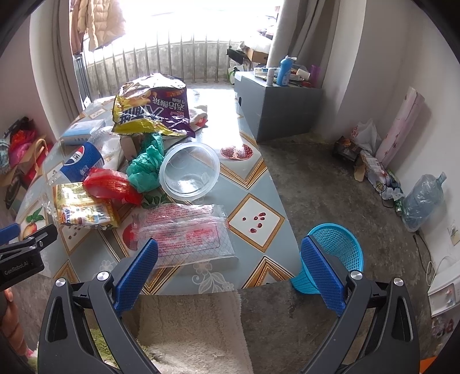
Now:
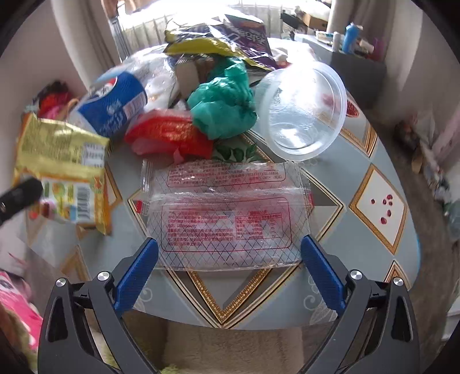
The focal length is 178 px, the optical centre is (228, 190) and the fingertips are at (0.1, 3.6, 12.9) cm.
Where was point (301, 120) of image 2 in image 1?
[198, 171]
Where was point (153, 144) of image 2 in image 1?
[110, 192]
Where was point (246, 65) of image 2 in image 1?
[164, 136]
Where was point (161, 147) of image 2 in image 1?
[115, 195]
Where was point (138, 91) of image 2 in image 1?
[98, 158]
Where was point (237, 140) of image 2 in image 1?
[156, 191]
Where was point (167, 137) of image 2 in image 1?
[118, 190]
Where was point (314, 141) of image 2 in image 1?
[204, 185]
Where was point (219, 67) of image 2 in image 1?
[146, 140]
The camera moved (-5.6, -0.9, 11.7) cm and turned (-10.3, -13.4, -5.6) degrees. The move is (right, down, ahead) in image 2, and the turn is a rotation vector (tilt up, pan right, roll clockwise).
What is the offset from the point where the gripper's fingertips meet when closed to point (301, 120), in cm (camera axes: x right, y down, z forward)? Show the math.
Same point in image 1: (198, 171)
Lens distortion: too large to triangulate
Depth by eye ≈ 17.6 cm
Right of the camera ≈ 8.2 cm
Down from the camera ≈ -7.8 cm
From the fingertips = (right, down, depth) − fingertips = (8.2, -7.8, 17.6) − (0.1, 3.6, 12.9) = (8.1, -11.4, 4.7) cm
Would closing now pinch that exact spot? no
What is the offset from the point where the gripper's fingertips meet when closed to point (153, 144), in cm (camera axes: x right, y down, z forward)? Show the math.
Same point in image 1: (110, 192)
Lens distortion: too large to triangulate
Depth by eye ≈ 14.9 cm
Right of the camera ≈ -6.9 cm
Down from the camera ≈ -4.2 cm
From the fingertips = (right, down, depth) − fingertips = (-6.9, -4.2, 14.9) − (0.1, 3.6, 12.9) = (-7.0, -7.8, 2.0) cm
Would closing now pinch that exact spot? no
